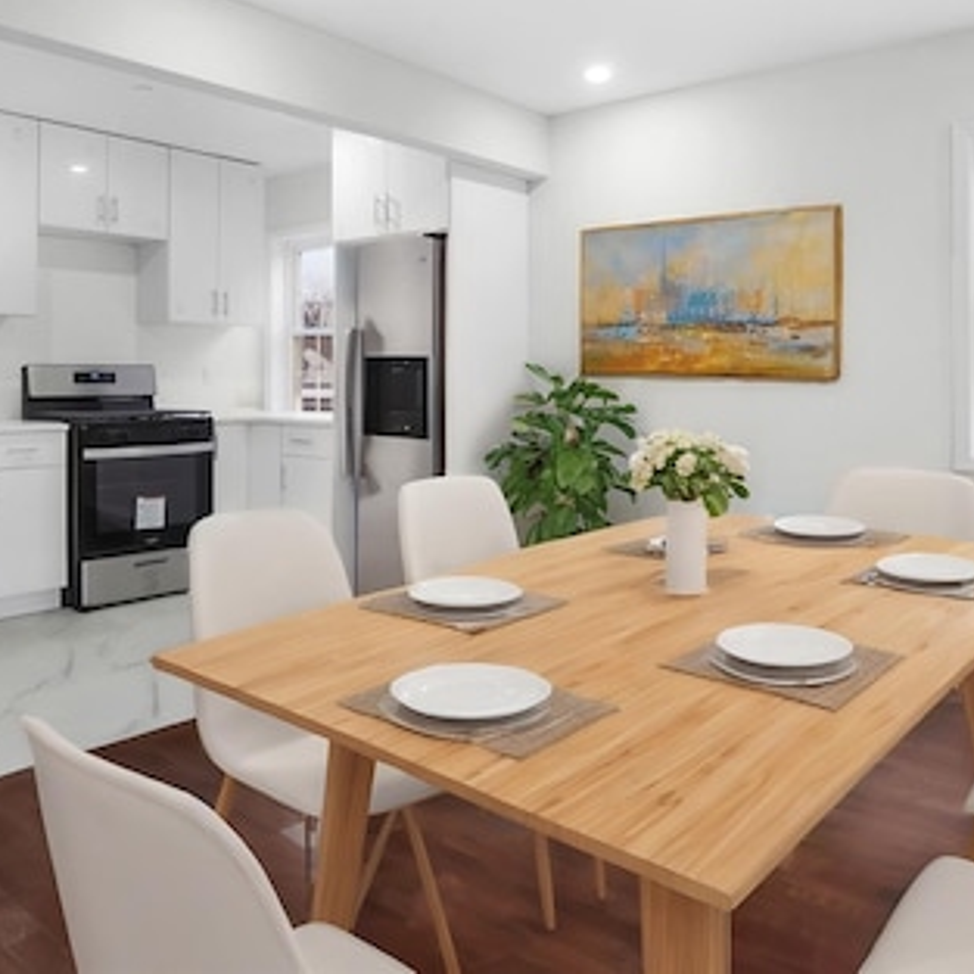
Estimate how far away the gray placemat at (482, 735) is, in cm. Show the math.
Edge pixels: (341, 704), (615, 709)
Real size: about 35.9 cm
Size in the image = sqrt((615 - 341)^2 + (709 - 704)^2) = 274 px
Focal length: about 950 px
Depth = focal length * real size / size in the image = 950 * 35.9 / 274 = 124.5 cm
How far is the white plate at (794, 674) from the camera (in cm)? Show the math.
Edge pixels: (709, 663), (858, 668)
Real size: about 22.3 cm
Size in the image = sqrt((858 - 709)^2 + (668 - 663)^2) = 149 px
Depth = focal length * real size / size in the image = 950 * 22.3 / 149 = 142.2 cm
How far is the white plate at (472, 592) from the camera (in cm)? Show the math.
Edge pixels: (407, 592), (524, 592)
Real size: about 22.9 cm
Size in the image = 524 - 407 = 117 px
Depth = focal length * real size / size in the image = 950 * 22.9 / 117 = 185.9 cm
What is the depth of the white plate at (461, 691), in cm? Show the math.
Edge pixels: (388, 691), (553, 691)
Real size: about 23.1 cm
Size in the image = 553 - 388 = 165 px
Depth = focal length * real size / size in the image = 950 * 23.1 / 165 = 133.0 cm
